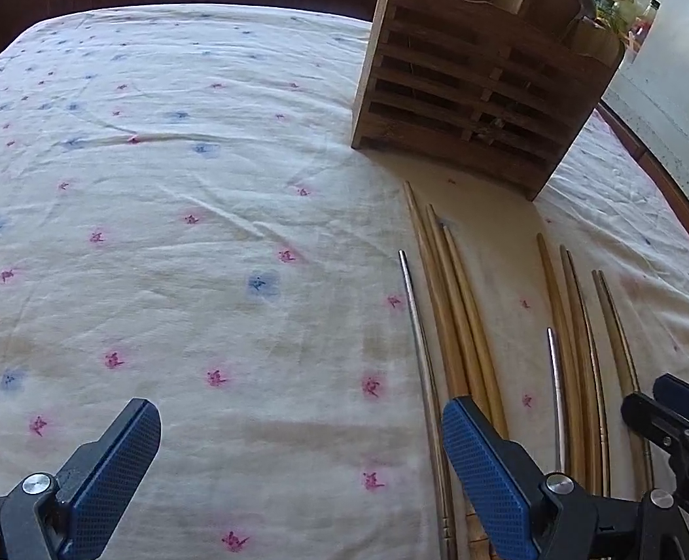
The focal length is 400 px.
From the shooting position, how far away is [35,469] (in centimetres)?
9.4

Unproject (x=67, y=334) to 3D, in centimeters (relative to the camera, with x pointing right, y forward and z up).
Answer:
(-10.4, 12.7, -2.0)

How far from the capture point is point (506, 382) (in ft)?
0.550

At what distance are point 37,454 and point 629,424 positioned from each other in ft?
0.884

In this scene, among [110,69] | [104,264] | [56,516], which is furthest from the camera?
[110,69]

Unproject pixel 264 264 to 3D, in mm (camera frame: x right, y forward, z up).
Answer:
(-34, 171, 7)

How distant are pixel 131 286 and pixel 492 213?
0.207 m

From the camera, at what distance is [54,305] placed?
131 mm

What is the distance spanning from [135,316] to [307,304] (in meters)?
0.070

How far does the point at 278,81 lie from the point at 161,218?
0.167 m

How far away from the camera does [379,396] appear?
0.148 meters

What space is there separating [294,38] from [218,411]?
356 mm

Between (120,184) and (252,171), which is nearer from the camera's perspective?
(120,184)

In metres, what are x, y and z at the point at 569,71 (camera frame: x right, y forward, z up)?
(0.137, 0.190, 0.123)

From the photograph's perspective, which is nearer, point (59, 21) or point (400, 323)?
point (400, 323)

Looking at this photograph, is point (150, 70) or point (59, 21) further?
point (59, 21)

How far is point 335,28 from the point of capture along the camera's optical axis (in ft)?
1.250

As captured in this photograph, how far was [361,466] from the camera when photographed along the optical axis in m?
0.130

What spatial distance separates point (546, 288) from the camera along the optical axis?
21.4 centimetres

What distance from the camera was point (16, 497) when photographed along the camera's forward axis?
2.06 inches

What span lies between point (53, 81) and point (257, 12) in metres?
0.242

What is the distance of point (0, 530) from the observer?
0.043 m

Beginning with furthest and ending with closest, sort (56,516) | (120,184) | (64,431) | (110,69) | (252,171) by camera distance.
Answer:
(110,69) > (252,171) > (120,184) > (64,431) > (56,516)
